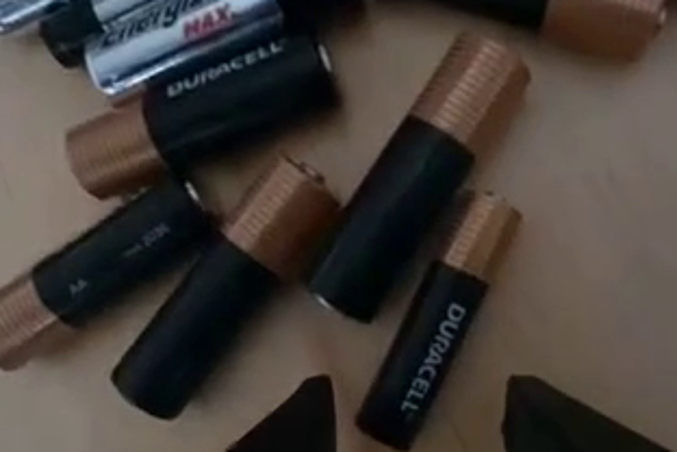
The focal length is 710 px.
The width across the black-and-copper battery near (x=285, y=211) works out to 1.3 cm.
Along its longest axis, the black-and-copper battery near (x=285, y=211) measures 4.9 cm.
